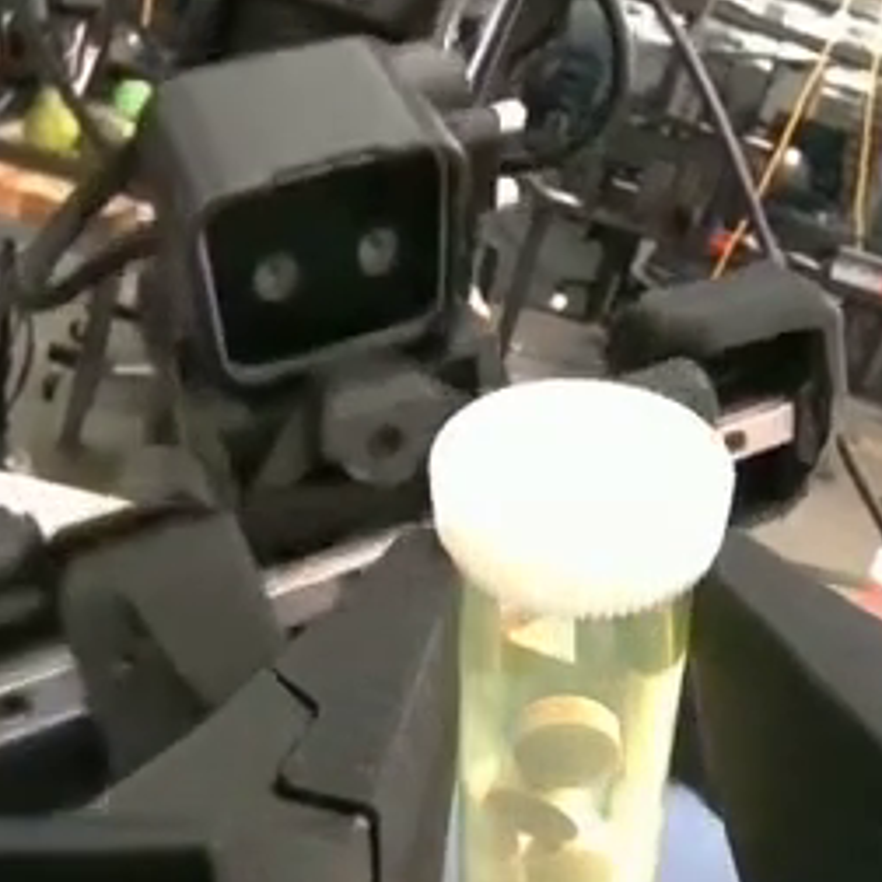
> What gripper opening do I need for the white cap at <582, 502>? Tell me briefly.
Looks like 0.026 m.
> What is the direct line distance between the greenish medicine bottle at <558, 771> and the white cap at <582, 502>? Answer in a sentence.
It comes to 0.028 m.
